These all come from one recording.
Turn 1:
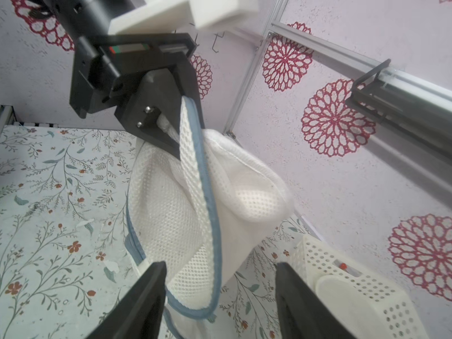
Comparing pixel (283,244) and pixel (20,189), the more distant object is pixel (283,244).
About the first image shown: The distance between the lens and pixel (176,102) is 0.141 metres.
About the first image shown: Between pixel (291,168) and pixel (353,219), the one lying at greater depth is pixel (291,168).
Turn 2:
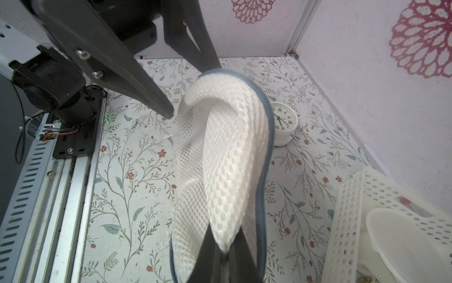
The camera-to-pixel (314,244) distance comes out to 0.327 metres.
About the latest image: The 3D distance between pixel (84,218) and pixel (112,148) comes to 0.138 metres.
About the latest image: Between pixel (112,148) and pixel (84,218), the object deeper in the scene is pixel (112,148).
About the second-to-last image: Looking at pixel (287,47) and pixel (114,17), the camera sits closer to pixel (114,17).
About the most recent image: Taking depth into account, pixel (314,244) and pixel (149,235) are 0.330 metres apart.
